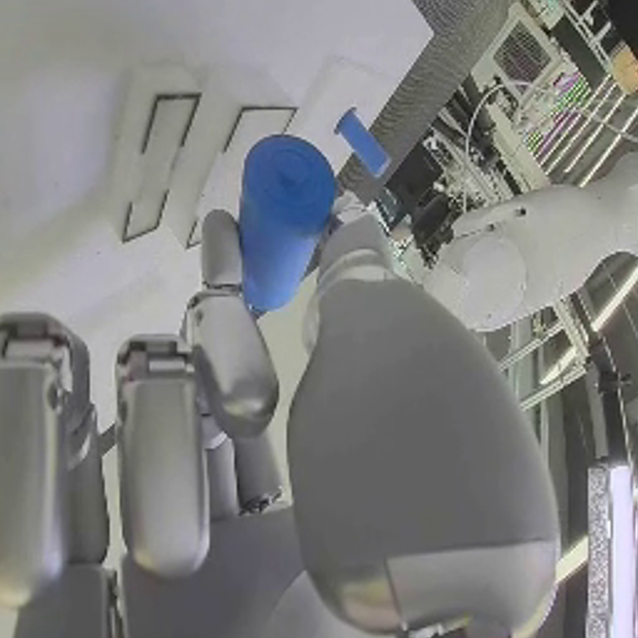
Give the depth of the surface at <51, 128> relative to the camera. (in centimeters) Approximately 6.8 centimeters.
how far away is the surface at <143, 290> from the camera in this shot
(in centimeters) 18.3 centimeters.
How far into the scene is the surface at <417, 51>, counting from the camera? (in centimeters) Depth: 26.1 centimeters.
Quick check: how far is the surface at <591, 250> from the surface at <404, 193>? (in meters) The distance is about 1.541 meters.
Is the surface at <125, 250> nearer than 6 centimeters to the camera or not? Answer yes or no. No.
